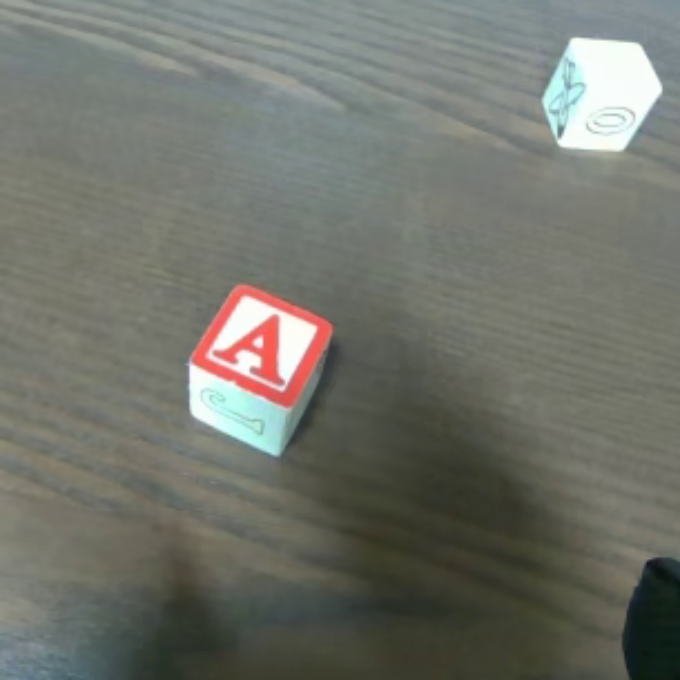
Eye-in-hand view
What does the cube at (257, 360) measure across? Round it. 3 cm
